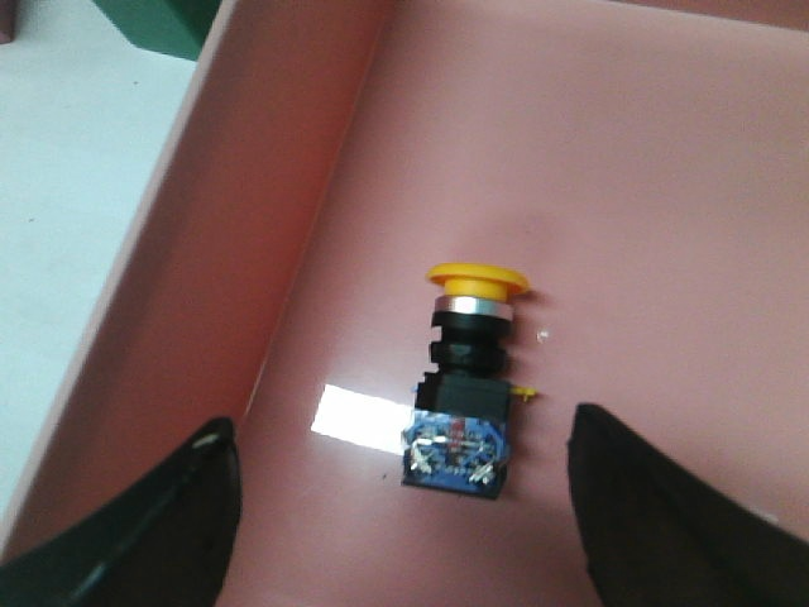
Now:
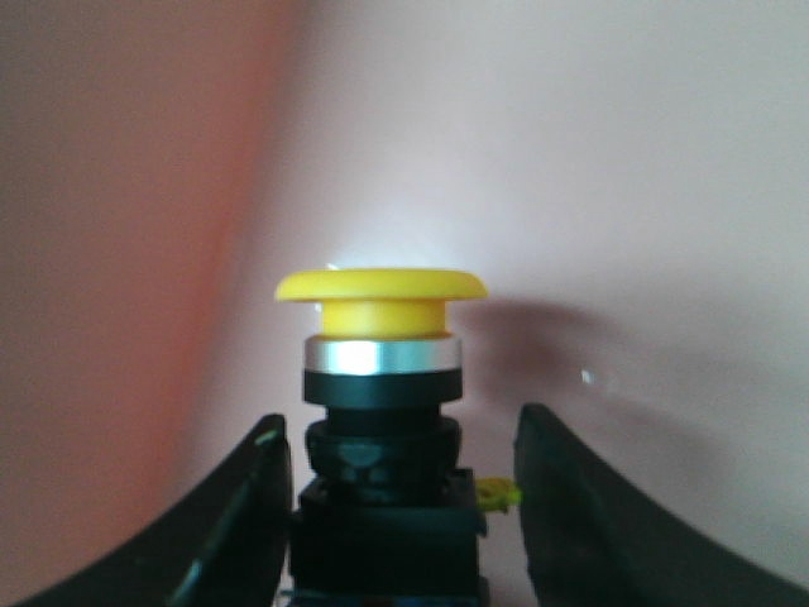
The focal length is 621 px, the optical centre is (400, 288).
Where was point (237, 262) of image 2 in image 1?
[295, 267]
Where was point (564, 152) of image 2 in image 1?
[513, 188]
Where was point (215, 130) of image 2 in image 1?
[290, 173]
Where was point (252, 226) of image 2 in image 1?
[305, 244]
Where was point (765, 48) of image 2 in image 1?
[635, 120]
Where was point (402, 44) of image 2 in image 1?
[404, 125]
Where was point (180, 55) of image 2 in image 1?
[277, 123]
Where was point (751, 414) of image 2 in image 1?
[649, 351]
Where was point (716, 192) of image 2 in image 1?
[612, 209]
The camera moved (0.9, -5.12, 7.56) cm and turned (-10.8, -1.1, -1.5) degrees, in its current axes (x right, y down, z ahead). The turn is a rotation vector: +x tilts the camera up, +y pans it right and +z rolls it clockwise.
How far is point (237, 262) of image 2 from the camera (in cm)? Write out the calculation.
Same point in image 1: (295, 267)
Lens distortion: small
Without the rotation = (295, 267) rotated by (10.8, 1.1, 1.5) degrees = (307, 145)
Shift in y = 145 - 262 = -117 px
Pixels from centre = 145 - 288 = -143 px
Depth = (focal length * move down - pixels from centre * move ahead) / shift = (621 * (-5.12) - (-143) * 7.56) / (-117) = (-3179.52 - (-1081.08)) / (-117) = -2098.44 / (-117) = 17.9 cm
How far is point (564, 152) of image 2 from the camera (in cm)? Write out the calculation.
Same point in image 1: (513, 188)
Lens distortion: small
Without the rotation = (513, 188) rotated by (10.8, 1.1, 1.5) degrees = (536, 65)
Shift in y = 65 - 152 = -87 px
Pixels from centre = 65 - 288 = -223 px
Depth = (focal length * move down - pixels from centre * move ahead) / shift = (621 * (-5.12) - (-223) * 7.56) / (-87) = (-3179.52 - (-1685.88)) / (-87) = -1493.64 / (-87) = 17.2 cm
